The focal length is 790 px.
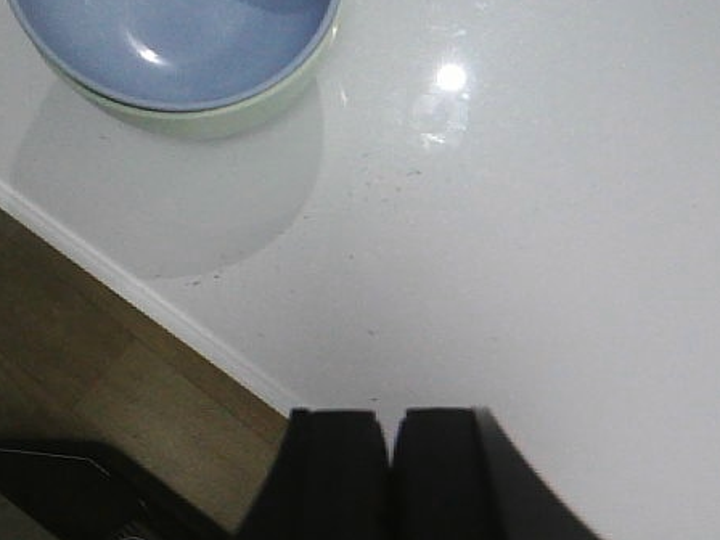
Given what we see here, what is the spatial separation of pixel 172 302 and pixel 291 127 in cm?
10.1

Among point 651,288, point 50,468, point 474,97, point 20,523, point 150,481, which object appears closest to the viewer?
point 651,288

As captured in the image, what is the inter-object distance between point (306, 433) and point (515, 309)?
260 millimetres

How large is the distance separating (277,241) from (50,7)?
5.43 inches

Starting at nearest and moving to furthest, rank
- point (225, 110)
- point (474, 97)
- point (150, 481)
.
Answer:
1. point (225, 110)
2. point (474, 97)
3. point (150, 481)

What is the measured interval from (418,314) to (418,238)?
3.6 cm

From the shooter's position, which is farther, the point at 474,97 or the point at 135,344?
the point at 135,344

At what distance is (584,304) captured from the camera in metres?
0.356

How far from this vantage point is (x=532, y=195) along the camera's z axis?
372mm

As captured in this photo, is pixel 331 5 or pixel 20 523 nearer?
pixel 331 5

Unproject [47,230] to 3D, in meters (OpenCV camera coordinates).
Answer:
(-0.141, -0.018, 0.362)

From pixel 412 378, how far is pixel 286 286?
0.227 feet

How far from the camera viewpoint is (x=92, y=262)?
35.7 cm

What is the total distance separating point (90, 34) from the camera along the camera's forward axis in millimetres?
358

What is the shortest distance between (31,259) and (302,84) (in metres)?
1.033

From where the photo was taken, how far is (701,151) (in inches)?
15.00

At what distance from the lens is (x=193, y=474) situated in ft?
3.787

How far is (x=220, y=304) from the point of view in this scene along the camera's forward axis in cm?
35.2

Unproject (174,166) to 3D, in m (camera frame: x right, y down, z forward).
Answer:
(-0.087, -0.049, 0.373)

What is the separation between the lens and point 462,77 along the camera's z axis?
0.392 meters

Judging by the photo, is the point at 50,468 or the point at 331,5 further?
the point at 50,468

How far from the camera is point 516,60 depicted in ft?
1.299

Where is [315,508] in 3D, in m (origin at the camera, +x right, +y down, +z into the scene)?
(-0.005, 0.027, 0.090)
